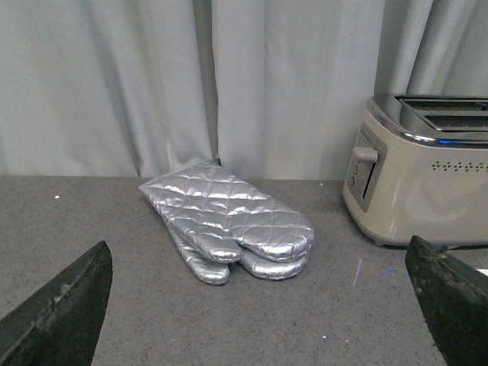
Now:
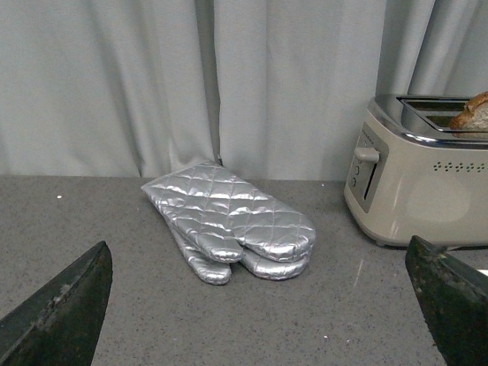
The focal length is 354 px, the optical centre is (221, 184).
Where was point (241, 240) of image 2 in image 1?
[240, 240]
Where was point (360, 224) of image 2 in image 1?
[358, 223]
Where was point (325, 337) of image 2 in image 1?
[324, 337]
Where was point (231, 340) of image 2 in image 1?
[229, 341]
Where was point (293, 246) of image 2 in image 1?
[292, 246]
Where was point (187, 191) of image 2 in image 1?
[186, 191]
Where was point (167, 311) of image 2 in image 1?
[165, 312]
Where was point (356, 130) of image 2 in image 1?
[355, 129]
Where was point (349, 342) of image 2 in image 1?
[348, 342]
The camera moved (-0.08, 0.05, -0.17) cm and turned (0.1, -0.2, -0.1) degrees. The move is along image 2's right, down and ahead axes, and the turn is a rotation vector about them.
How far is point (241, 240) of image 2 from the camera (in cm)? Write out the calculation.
Match in image 1: (240, 240)
Lens distortion: small
With the camera's turn undone = (240, 240) rotated by (-0.1, 0.2, 0.1) degrees = (241, 241)
Shift in y = 241 − 240 = 1 px, too small to triangulate
Estimated depth ≈ 47.8 cm
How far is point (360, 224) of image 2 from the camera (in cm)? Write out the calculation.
Match in image 1: (358, 223)
Lens distortion: small
With the camera's turn undone = (358, 223) rotated by (-0.1, 0.2, 0.1) degrees = (359, 224)
Shift in x = 359 − 360 = -1 px, too small to triangulate
Estimated depth ≈ 53.6 cm
